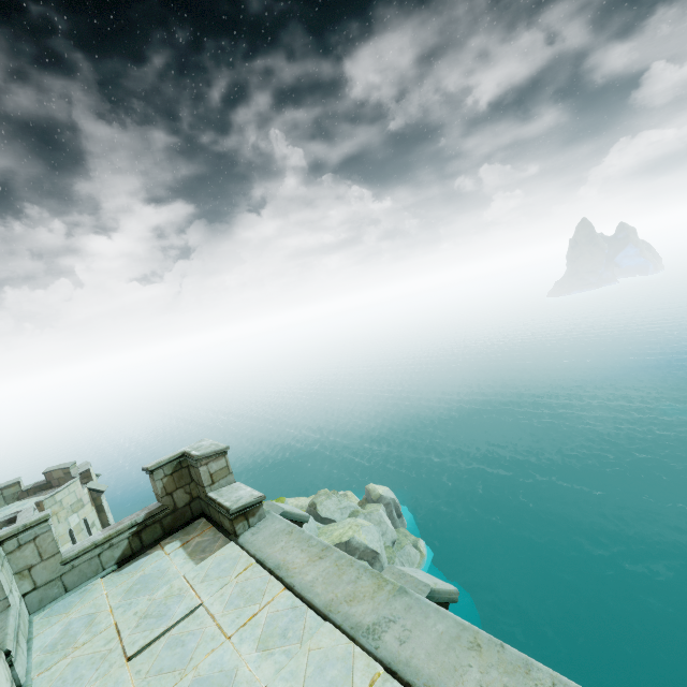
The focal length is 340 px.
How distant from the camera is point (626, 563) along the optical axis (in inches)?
1566

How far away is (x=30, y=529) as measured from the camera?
5.34m

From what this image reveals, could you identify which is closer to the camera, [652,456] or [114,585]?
[114,585]

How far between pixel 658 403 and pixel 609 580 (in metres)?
32.5

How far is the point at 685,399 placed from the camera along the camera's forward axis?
55594 millimetres

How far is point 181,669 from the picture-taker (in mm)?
3824

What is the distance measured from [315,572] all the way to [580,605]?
47014 mm

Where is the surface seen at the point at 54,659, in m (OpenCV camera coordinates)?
(-3.67, 4.01, 4.36)

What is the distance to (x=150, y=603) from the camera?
16.0 ft

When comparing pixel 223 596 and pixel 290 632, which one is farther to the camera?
pixel 223 596

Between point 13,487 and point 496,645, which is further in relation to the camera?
point 13,487

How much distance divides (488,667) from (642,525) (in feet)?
187

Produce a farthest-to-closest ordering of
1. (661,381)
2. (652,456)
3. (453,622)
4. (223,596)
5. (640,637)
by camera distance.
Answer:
(661,381) > (652,456) > (640,637) > (223,596) > (453,622)

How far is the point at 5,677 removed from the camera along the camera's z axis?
12.4ft

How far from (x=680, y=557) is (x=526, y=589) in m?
19.7

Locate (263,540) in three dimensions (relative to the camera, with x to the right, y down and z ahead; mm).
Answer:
(-1304, 3212, 5602)

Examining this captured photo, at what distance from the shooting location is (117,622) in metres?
4.70

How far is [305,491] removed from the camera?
6138cm

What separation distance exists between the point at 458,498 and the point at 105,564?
4879 centimetres

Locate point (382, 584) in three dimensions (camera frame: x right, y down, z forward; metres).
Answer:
(0.48, 2.92, 4.17)

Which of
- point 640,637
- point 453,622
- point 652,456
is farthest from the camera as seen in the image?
point 652,456

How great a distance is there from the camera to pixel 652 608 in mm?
36406

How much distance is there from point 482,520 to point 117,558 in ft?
152
